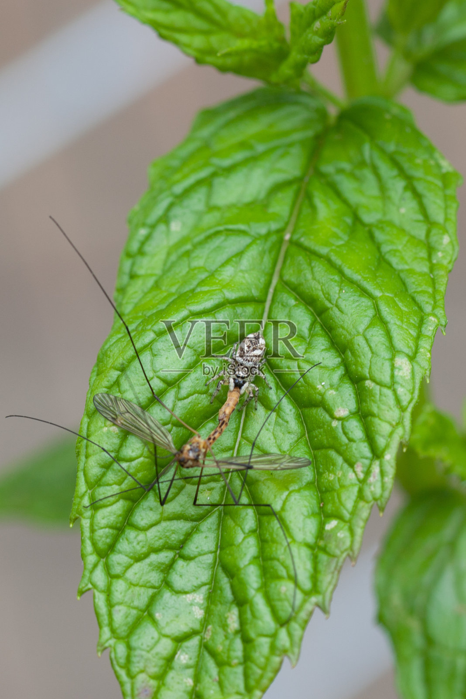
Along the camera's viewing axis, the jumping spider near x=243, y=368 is 11.4 centimeters out.
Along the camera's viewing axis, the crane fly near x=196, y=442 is 10.3 centimeters out.
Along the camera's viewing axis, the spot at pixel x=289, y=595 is 9.6 centimeters out.
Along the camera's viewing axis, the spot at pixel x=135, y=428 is 10.2 centimeters out.
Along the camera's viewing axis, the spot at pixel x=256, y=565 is 9.8 centimeters out.
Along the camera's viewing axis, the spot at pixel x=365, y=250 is 10.7 centimeters out.
